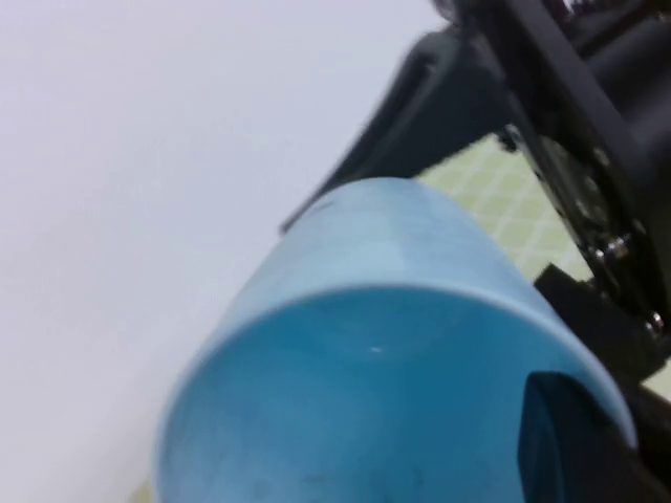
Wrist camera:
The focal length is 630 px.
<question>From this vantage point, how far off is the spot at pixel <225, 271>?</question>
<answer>about 58.0 centimeters</answer>
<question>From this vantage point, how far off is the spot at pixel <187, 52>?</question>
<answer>about 49.2 centimeters</answer>
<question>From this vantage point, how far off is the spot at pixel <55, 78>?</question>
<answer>about 41.4 centimeters</answer>
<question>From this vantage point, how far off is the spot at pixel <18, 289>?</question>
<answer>about 43.6 centimeters</answer>
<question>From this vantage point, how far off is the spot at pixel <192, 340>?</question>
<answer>about 57.8 centimeters</answer>
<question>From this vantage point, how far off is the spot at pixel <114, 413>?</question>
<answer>about 53.9 centimeters</answer>
